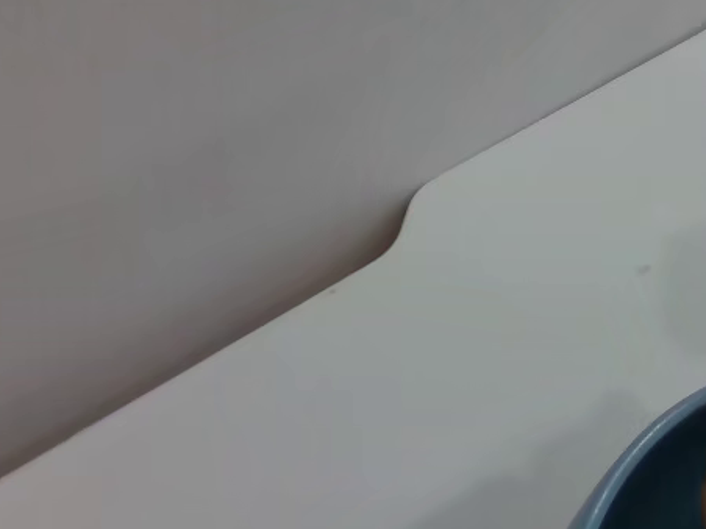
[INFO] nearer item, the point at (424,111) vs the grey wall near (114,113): grey wall near (114,113)
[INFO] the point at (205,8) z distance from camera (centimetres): 29.2
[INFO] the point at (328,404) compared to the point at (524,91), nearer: point at (328,404)
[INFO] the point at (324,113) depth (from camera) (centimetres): 36.4
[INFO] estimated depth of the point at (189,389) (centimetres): 35.0
